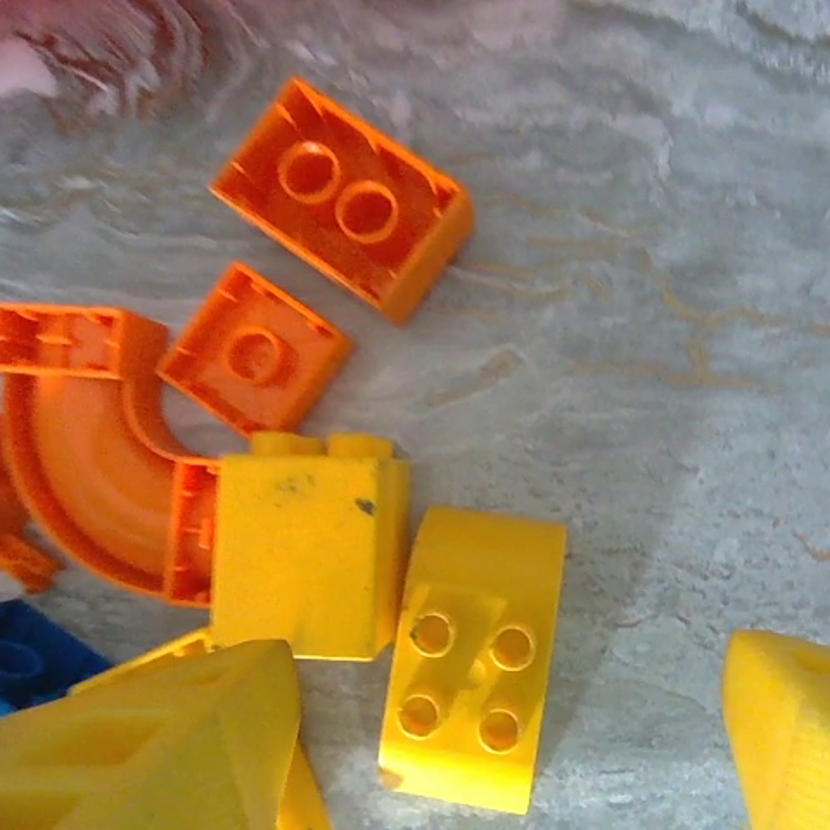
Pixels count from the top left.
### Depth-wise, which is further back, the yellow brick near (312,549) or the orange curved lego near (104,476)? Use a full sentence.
Looking at the yellow brick near (312,549) and the orange curved lego near (104,476), the one further back is the orange curved lego.

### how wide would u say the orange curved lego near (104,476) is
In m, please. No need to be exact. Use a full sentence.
A gripper closing on the orange curved lego near (104,476) needs an opening of about 0.04 metres.

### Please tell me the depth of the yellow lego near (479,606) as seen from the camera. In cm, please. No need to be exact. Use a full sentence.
From the lens, the yellow lego near (479,606) is about 14 centimetres away.

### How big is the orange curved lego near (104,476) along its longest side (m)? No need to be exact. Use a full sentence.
Tip to tip, the orange curved lego near (104,476) measures about 0.06 metres.

